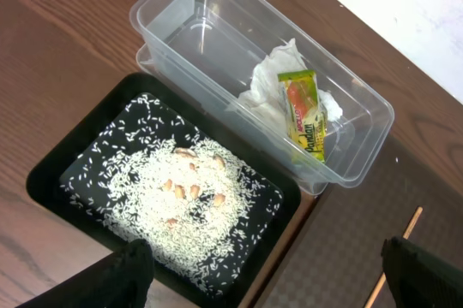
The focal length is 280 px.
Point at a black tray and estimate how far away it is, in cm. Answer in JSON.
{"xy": [50, 175], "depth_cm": 32.3}
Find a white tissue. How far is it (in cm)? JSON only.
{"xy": [261, 99], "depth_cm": 40.3}
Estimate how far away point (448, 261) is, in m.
0.46
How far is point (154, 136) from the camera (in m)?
0.37
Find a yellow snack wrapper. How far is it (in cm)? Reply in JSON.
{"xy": [307, 114], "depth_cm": 39.5}
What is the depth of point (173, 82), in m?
0.38
